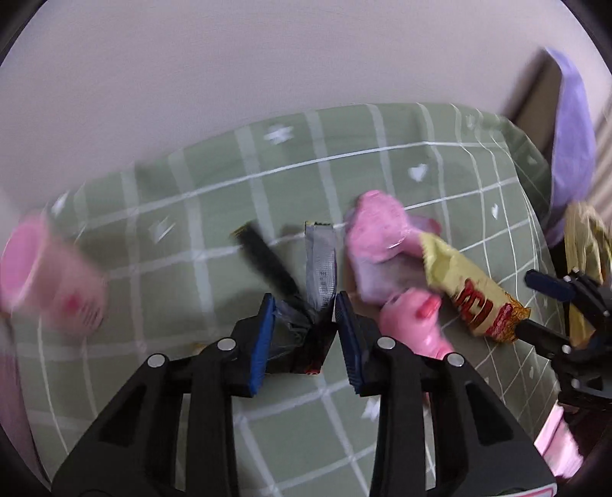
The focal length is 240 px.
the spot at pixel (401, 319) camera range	11 cm
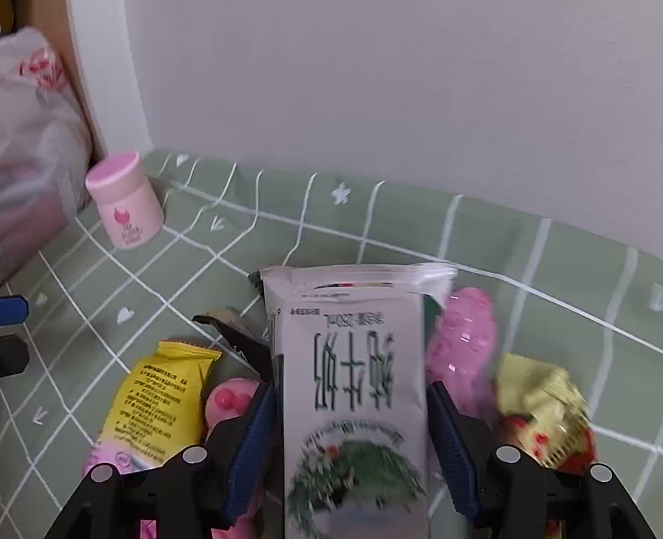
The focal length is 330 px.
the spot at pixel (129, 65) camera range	24 cm
